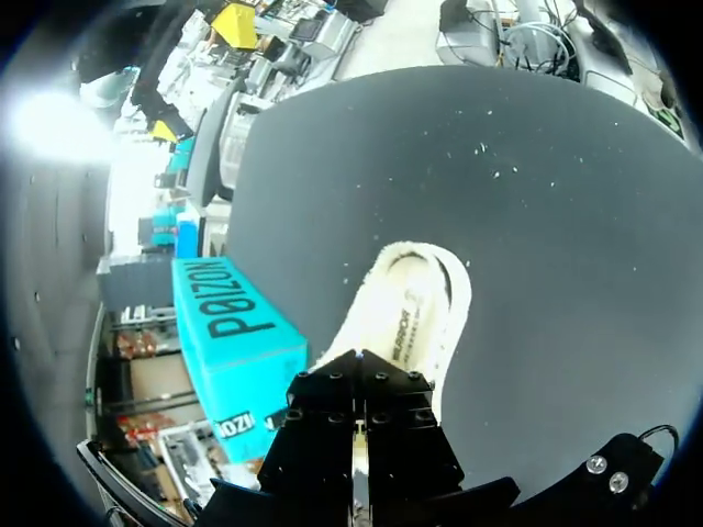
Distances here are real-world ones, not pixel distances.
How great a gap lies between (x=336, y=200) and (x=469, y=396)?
9.98 inches

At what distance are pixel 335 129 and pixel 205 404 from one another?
1.957ft

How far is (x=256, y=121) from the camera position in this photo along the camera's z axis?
1.494 ft

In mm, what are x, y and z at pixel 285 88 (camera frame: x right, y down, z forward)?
(-707, -1761, 1663)

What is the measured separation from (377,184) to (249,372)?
0.878ft

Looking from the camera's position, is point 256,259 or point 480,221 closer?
point 480,221

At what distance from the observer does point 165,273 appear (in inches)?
49.09

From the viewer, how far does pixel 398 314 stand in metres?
0.18

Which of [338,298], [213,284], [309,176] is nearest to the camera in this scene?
[338,298]

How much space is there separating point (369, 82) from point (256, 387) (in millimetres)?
427

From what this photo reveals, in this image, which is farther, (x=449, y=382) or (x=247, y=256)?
(x=247, y=256)

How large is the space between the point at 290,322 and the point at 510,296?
11.85 inches

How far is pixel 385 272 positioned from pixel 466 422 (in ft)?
0.55

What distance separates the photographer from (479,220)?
0.16m

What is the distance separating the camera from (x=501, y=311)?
6.07 inches

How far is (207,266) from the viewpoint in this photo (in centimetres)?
45.8

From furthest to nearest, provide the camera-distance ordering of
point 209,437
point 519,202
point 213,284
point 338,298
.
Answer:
point 209,437, point 213,284, point 338,298, point 519,202

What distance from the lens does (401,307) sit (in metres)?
0.18

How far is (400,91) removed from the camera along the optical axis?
0.651 ft

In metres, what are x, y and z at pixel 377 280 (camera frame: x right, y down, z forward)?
(0.015, 0.008, 0.176)

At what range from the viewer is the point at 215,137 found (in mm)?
831

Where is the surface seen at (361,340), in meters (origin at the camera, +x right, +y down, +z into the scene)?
(0.003, 0.054, 0.172)

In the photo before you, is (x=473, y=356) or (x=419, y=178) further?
(x=419, y=178)
